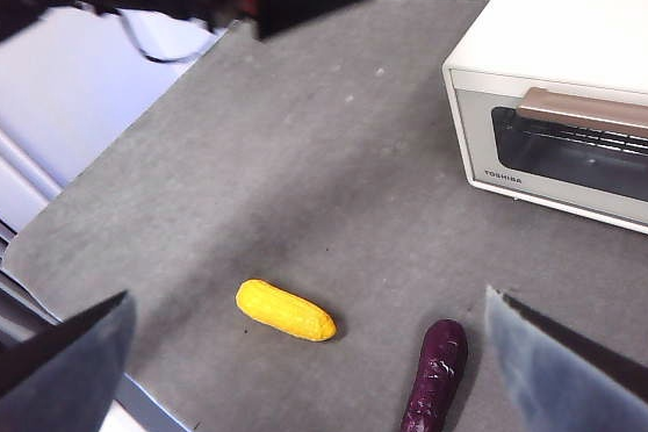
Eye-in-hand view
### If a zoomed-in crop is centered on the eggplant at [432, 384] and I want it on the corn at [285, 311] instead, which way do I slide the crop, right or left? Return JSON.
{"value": "left"}

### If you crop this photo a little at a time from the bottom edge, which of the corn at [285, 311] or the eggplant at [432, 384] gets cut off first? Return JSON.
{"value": "the eggplant"}

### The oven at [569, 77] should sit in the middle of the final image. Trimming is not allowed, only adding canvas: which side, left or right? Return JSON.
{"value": "right"}

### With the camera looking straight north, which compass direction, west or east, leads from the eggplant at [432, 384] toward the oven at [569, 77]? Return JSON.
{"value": "east"}

